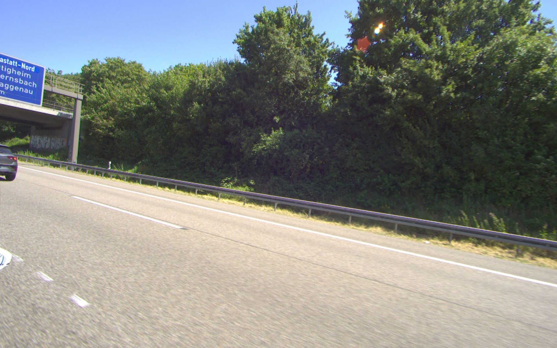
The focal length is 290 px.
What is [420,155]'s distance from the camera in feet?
51.8

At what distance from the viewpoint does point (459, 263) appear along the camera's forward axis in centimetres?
755

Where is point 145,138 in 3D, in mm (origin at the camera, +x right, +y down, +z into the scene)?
(-13206, -4085, 28149)

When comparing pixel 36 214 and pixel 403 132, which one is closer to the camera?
pixel 36 214

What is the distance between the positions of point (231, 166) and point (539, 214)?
62.5ft

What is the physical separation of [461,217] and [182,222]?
37.4 feet

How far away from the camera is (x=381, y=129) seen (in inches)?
655

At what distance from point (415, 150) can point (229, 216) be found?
10.5 m

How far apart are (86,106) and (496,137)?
149ft

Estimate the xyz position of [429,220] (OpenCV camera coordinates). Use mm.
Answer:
(7023, 1741, 13402)

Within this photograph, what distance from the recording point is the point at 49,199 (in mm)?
9328

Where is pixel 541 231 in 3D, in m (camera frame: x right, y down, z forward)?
(10.55, 1.95, 11.54)

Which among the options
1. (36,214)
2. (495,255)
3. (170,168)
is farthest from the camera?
(170,168)

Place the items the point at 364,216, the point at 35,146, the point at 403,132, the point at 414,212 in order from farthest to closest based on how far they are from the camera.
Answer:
the point at 35,146
the point at 403,132
the point at 414,212
the point at 364,216

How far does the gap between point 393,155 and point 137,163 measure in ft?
80.1

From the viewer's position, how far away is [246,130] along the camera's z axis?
21.2 metres

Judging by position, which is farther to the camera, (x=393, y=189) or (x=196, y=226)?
(x=393, y=189)

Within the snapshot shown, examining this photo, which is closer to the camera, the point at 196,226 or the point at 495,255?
the point at 196,226

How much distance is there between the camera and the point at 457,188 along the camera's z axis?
49.4ft

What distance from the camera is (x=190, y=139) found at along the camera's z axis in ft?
84.6

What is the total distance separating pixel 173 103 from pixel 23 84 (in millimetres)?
12347

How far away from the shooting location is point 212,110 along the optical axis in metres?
22.8

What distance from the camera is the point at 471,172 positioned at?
1467 centimetres
